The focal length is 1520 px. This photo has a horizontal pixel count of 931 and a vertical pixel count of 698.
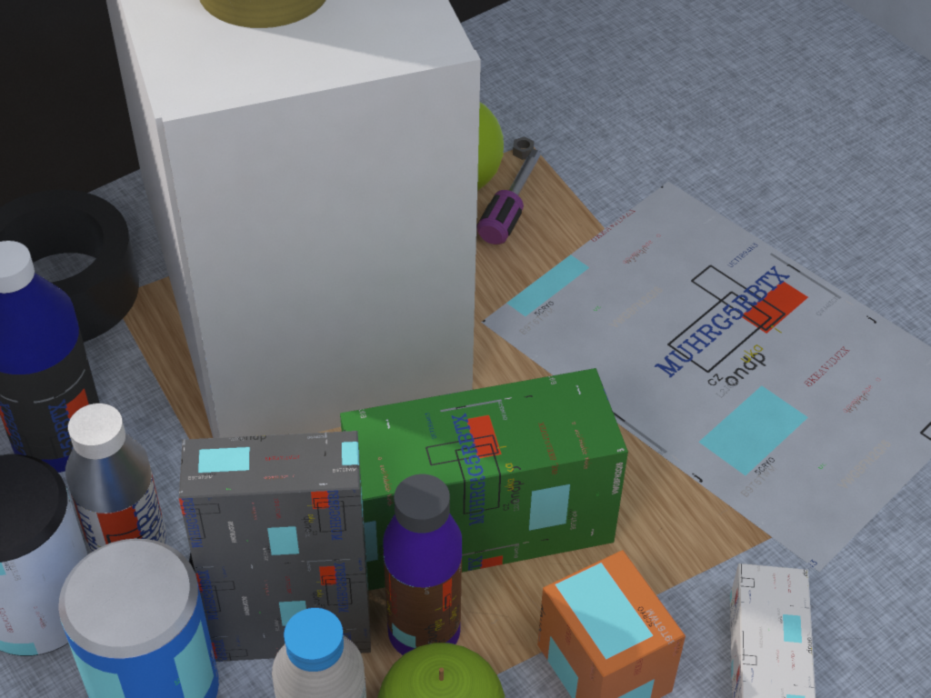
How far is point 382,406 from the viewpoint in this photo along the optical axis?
91.2 centimetres

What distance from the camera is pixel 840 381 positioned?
1.06 meters

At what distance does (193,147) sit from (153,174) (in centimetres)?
17.5

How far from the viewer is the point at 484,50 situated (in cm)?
129.2

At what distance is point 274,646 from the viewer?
899 mm

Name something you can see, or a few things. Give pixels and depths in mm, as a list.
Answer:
- screwdriver (505, 206): 1130 mm
- nut (520, 145): 1209 mm

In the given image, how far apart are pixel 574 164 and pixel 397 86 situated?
39.8 centimetres

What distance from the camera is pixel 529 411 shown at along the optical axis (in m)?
0.91

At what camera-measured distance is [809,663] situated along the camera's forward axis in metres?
0.87

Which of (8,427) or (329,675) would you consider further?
(8,427)

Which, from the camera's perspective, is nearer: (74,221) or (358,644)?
(358,644)

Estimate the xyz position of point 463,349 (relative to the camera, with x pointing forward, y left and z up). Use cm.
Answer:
(100.6, 0.2, 0.0)

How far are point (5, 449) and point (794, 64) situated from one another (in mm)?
716

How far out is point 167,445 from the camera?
1.01 meters

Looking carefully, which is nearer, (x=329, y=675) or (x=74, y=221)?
(x=329, y=675)

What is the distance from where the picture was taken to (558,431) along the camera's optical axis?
90.1 cm

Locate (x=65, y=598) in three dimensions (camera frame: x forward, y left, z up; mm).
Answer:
(809, 213, -133)

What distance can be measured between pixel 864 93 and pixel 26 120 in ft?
2.35
